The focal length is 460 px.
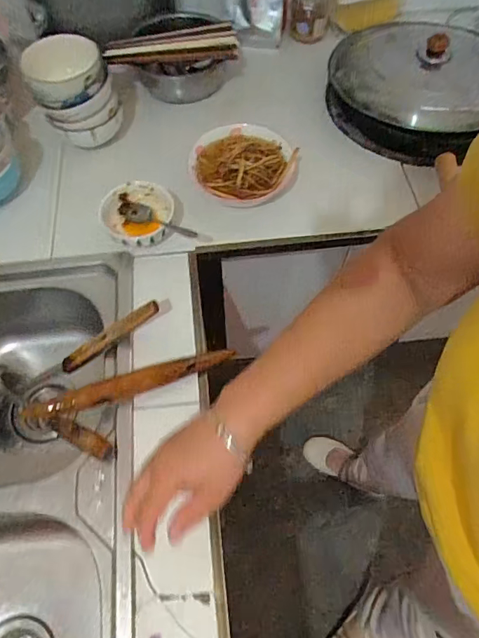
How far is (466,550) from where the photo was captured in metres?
0.333

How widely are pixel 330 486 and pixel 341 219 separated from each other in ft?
2.452

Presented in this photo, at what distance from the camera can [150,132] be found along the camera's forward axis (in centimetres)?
93.6

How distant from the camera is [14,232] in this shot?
780mm

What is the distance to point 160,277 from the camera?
0.728m

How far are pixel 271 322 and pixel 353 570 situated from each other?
655 mm

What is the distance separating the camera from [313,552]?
118.1 centimetres

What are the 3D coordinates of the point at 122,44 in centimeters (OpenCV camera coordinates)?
(-21.2, -49.6, 80.5)

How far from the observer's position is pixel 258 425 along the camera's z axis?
40.2 cm

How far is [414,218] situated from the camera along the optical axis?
0.377 meters

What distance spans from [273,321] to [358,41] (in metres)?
0.577

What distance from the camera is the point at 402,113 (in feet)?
2.482

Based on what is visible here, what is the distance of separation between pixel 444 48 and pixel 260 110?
15.65 inches

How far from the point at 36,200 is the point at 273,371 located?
549mm

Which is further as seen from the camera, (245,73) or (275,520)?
(275,520)

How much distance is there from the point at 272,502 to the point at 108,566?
30.22 inches

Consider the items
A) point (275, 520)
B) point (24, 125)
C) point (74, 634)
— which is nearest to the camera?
point (74, 634)

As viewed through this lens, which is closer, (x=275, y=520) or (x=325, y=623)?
(x=325, y=623)

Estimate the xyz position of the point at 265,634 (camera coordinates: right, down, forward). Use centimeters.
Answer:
(5.9, 72.2, 107.7)

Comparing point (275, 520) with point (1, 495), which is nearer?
point (1, 495)

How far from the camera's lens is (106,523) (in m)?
0.541

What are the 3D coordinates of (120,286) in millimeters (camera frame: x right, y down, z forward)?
(-190, -53, 726)

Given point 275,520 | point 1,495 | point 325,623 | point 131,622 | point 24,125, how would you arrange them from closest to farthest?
point 131,622 < point 1,495 < point 24,125 < point 325,623 < point 275,520
